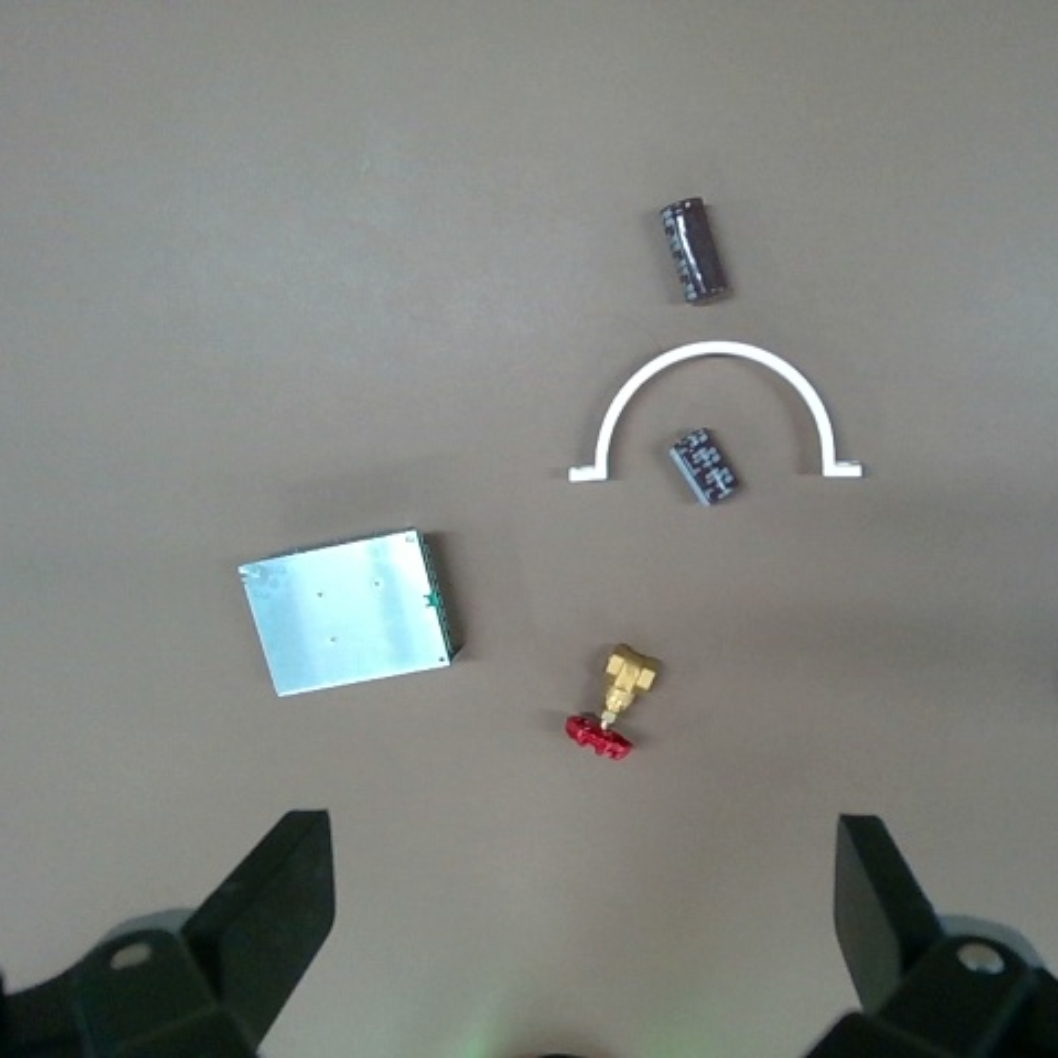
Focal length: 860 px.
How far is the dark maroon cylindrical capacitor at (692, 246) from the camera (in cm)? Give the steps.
True size ≈ 6.4 cm
Endpoints: (679, 201), (708, 298)
Size in the image = √((708 - 679)² + (298 - 201)²) = 101 px
Distance = focal length · true size / size in the image = 860 · 6.4 / 101 = 54.5 cm
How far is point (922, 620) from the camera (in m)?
0.620
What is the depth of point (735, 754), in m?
0.644
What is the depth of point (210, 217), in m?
0.580
